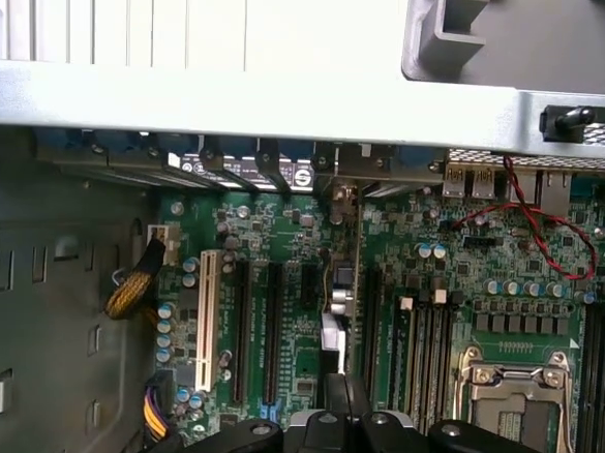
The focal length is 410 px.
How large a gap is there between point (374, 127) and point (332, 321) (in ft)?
0.391

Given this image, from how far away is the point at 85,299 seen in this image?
193 millimetres

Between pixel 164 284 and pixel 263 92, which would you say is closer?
pixel 263 92

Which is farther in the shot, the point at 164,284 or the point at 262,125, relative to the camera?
the point at 164,284

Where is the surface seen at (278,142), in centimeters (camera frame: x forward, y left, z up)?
(13.6, 0.8, 2.8)

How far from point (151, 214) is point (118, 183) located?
0.046 m

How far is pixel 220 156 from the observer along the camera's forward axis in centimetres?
14.9

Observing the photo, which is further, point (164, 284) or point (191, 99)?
point (164, 284)

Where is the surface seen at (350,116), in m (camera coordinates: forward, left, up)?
(0.107, -0.013, 0.029)

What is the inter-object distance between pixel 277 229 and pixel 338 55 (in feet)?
0.410

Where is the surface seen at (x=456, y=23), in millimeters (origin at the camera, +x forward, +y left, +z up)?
(251, -96, 127)

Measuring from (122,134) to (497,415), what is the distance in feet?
0.879

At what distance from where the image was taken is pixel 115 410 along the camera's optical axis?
226mm

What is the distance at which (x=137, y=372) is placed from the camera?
24.9 cm

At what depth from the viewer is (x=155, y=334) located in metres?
0.266

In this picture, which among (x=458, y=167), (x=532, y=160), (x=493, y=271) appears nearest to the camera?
(x=532, y=160)

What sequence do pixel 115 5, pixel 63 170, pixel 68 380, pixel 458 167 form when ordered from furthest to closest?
pixel 115 5 → pixel 458 167 → pixel 68 380 → pixel 63 170

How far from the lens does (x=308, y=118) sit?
10.7 centimetres

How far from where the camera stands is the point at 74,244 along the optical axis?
0.182 metres

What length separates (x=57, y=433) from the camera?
17.5 centimetres

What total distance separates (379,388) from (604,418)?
14.8cm

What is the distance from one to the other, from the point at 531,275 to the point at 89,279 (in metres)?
0.257

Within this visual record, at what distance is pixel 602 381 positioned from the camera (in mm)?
254
